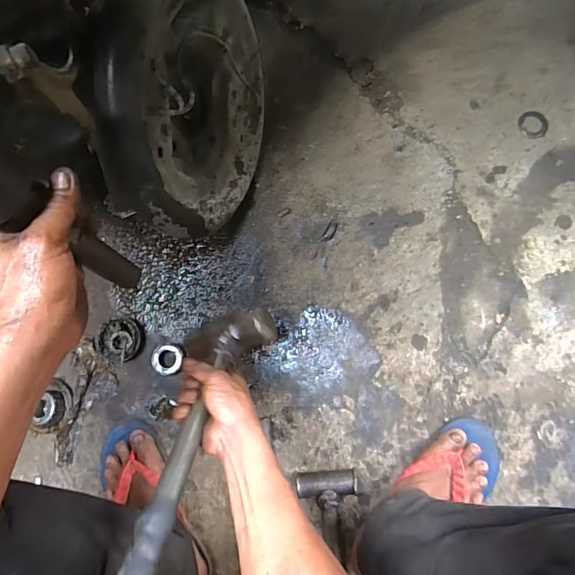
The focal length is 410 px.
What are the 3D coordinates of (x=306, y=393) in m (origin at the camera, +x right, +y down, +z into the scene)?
(0.031, 0.169, 0.649)

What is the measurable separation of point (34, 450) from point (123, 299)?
10.99 inches

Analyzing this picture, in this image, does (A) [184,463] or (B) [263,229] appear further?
(B) [263,229]

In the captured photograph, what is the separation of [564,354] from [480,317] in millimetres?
132

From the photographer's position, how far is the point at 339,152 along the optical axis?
27.79 inches

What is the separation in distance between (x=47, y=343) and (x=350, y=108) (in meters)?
0.627

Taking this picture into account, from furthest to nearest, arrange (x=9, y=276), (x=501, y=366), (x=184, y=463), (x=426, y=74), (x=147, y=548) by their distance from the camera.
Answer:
(x=426, y=74)
(x=501, y=366)
(x=184, y=463)
(x=147, y=548)
(x=9, y=276)

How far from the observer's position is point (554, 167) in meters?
0.662

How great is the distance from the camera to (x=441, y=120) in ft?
2.264

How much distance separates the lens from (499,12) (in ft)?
2.324

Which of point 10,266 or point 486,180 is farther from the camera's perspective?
point 486,180

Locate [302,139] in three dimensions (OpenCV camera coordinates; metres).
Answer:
(0.026, -0.261, 0.716)

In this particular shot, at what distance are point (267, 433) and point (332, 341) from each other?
0.575 ft

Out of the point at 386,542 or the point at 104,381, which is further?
the point at 104,381

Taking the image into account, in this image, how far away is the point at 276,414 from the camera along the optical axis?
0.647 m

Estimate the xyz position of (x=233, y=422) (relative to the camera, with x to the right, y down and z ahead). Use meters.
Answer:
(-0.058, 0.144, 0.434)

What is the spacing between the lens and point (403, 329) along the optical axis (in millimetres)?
652

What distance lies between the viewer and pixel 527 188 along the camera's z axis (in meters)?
0.662

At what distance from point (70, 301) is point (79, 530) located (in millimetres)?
257

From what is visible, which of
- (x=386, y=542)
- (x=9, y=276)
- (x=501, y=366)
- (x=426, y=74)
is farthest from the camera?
(x=426, y=74)

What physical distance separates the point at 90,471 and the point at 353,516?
422 mm

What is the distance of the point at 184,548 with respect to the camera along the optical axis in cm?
51.9

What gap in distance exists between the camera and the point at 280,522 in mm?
364
